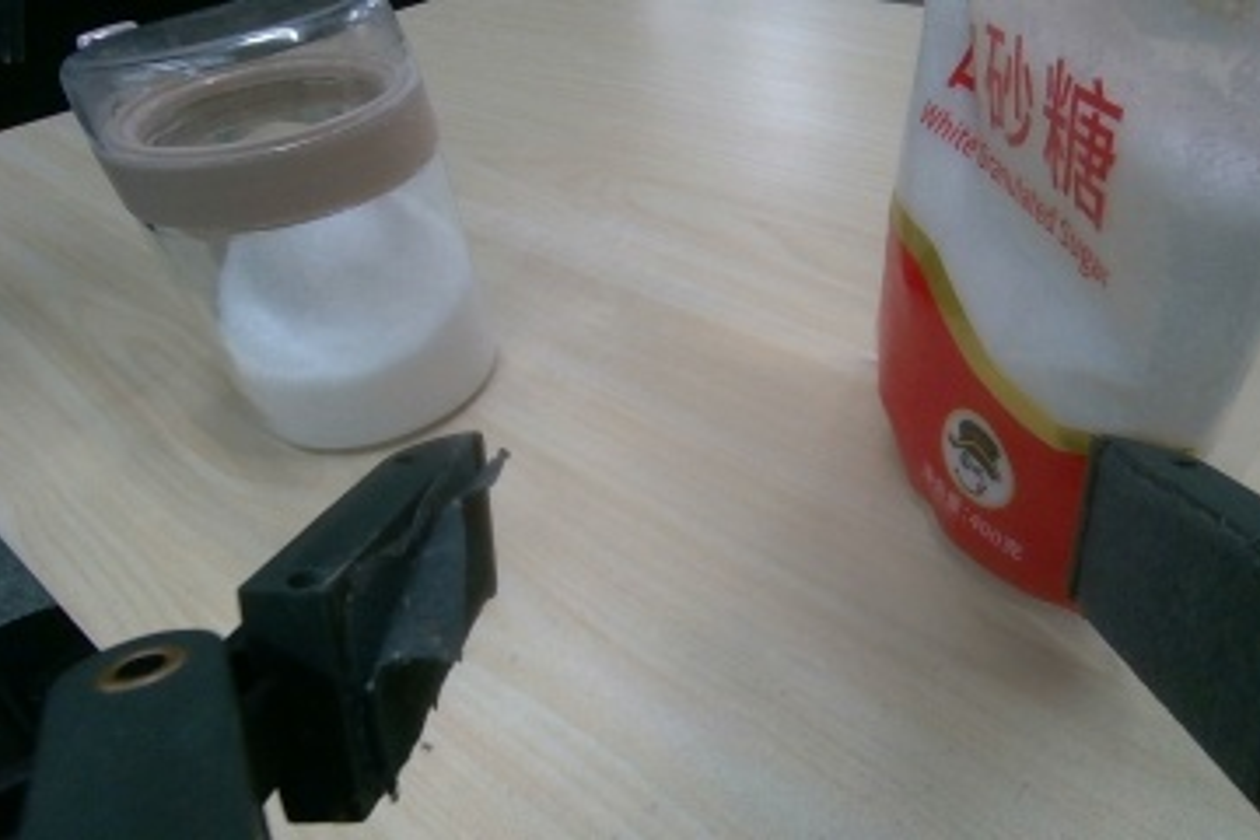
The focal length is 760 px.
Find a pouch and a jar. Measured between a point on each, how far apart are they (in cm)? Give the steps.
Pouch: pixel (1104, 246), depth ≈ 12.4 cm
Jar: pixel (299, 225), depth ≈ 17.9 cm
Gap across the image ≈ 16.3 cm
Depth gap = 17.9 − 12.4 = 5.5 cm
Total distance = √(gap across the image² + depth gap²) = √(16.3² + 5.5²) = 17.2 cm
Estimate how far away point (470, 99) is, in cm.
44.0
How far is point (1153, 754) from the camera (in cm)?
15.3
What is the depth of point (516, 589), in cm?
18.9
